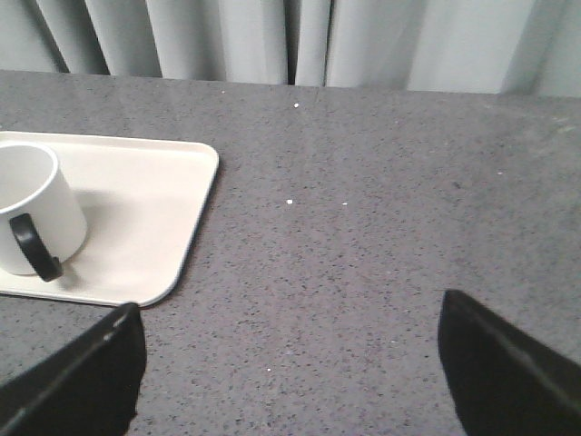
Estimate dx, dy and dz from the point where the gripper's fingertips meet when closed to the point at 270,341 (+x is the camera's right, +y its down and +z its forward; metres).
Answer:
(-0.017, 0.075, 0.244)

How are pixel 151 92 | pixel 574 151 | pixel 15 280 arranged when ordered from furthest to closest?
pixel 151 92 > pixel 574 151 > pixel 15 280

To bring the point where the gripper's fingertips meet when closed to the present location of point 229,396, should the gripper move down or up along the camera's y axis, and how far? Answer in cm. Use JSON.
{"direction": "down", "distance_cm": 10.7}

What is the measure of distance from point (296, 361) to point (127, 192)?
0.26 meters

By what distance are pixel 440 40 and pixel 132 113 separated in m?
0.42

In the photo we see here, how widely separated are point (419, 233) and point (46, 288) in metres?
0.35

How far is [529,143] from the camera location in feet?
1.72

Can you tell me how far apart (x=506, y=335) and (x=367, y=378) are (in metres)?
0.27

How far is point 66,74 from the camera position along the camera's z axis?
0.67 metres

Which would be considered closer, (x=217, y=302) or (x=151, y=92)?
(x=217, y=302)

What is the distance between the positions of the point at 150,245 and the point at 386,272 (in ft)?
0.73

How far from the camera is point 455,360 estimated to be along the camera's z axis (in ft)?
0.35

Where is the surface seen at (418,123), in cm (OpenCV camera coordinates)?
(16.4, -10.6, 56.1)

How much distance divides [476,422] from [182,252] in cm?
34.1

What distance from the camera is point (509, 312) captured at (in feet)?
1.22

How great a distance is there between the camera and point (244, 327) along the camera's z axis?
0.37 meters

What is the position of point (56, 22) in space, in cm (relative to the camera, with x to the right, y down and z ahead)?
(-32.2, -25.8, 62.8)

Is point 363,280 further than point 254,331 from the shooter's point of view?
Yes

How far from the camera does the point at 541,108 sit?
574 millimetres

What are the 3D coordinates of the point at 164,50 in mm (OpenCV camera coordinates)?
(-173, -221, 633)

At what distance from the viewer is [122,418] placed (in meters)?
0.10

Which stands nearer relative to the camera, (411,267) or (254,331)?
(254,331)

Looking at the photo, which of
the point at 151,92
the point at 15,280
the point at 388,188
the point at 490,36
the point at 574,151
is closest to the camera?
the point at 15,280

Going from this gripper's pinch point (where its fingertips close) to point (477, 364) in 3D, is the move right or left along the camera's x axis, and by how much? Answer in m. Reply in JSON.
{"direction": "right", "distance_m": 0.037}

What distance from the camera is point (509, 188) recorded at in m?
0.47

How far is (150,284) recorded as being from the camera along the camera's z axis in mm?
400

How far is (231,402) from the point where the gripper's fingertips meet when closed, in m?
0.24
